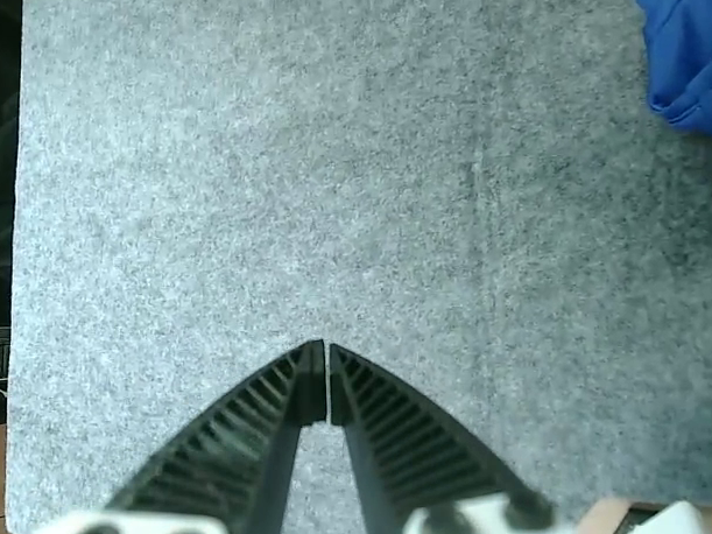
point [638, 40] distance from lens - 24 centimetres.
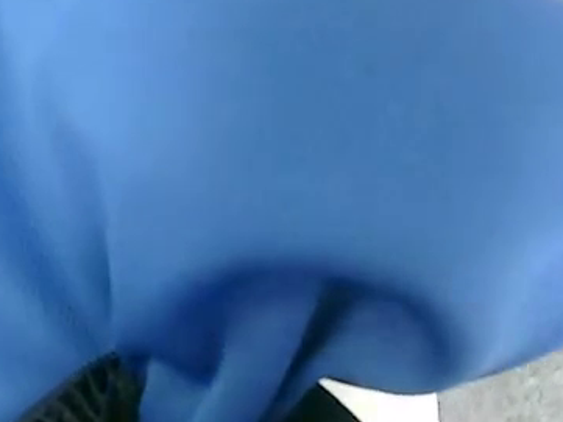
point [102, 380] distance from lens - 12 centimetres.
